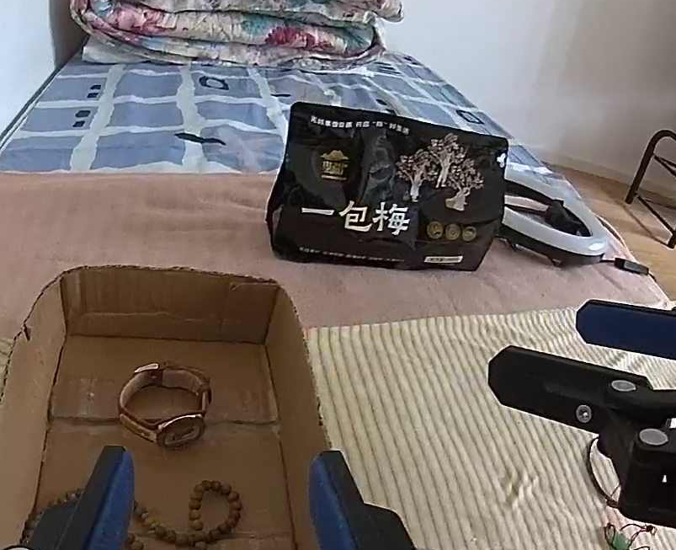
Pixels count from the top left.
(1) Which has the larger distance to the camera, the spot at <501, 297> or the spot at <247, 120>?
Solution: Probably the spot at <247, 120>.
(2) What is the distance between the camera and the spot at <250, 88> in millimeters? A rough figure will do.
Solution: The spot at <250, 88> sits about 962 mm away.
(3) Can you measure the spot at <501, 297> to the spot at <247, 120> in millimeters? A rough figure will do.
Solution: They're about 497 mm apart.
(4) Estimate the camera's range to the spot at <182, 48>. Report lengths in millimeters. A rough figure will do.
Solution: Maybe 1039 mm.
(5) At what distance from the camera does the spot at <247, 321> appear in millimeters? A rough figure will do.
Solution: Its depth is about 376 mm.
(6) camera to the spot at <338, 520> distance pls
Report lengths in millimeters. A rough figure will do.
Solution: 91 mm or so.
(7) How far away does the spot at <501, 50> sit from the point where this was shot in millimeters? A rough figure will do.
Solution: That's 1742 mm.
